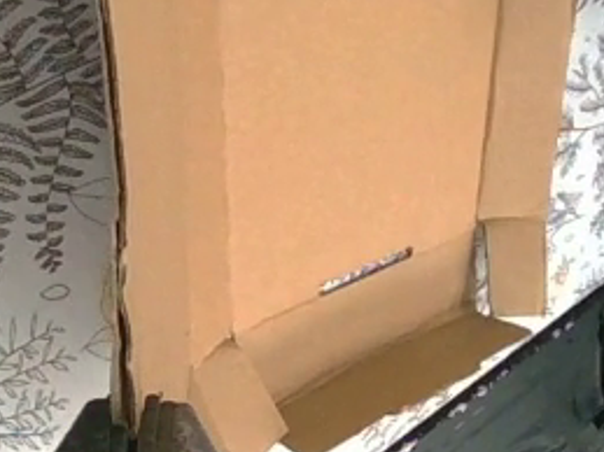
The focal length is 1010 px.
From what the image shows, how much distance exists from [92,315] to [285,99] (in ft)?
0.27

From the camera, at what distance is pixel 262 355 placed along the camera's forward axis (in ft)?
1.04

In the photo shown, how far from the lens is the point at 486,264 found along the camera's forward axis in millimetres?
409

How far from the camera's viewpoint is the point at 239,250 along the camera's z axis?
29.2cm

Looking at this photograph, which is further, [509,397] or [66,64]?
[509,397]

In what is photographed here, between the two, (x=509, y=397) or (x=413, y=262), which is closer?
(x=413, y=262)

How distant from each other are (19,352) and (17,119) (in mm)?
64

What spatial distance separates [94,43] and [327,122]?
7.8cm

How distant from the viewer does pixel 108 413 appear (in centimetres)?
12.7

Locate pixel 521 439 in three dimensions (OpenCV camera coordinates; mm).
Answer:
(99, 99, 474)

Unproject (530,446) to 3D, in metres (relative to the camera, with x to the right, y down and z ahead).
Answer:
(0.105, 0.104, 0.482)

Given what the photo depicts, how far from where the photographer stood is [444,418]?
42.8 cm

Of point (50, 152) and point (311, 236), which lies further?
point (311, 236)

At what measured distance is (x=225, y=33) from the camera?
262 millimetres

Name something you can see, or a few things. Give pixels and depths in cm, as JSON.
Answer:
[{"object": "paper box", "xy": [311, 31], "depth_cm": 29.5}]

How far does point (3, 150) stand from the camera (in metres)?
0.26

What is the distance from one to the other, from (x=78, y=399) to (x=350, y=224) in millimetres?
107

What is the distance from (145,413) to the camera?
12.8cm
